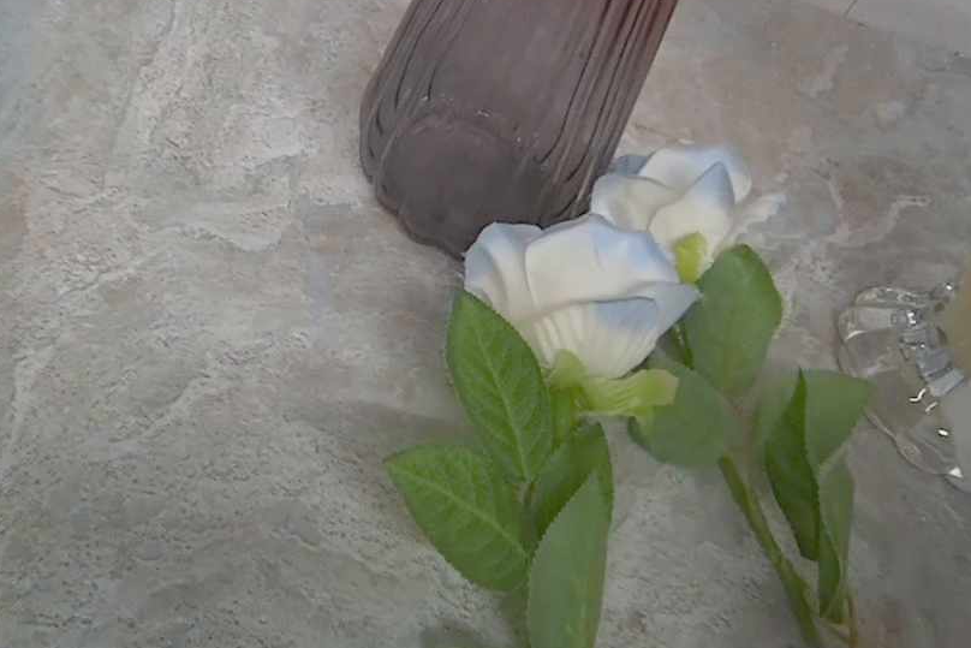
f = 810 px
Query: What gripper opening do I need for the white fabric rose at x=583, y=287?
A) 4 inches
B) 1 inch
C) 8 inches
D) 2 inches
Result: D
